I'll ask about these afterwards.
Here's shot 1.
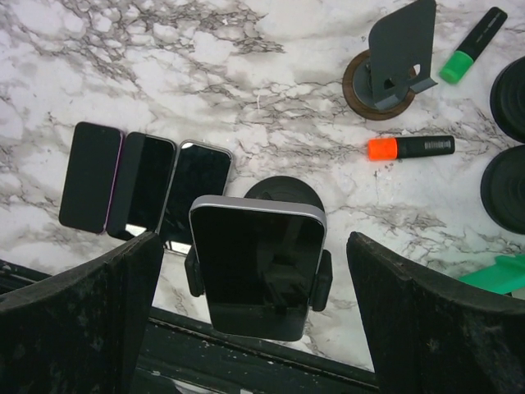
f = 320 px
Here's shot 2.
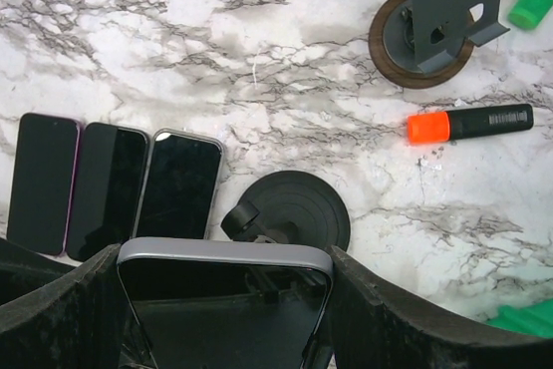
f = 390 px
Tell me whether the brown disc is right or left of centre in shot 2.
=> right
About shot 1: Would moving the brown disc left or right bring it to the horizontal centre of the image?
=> left
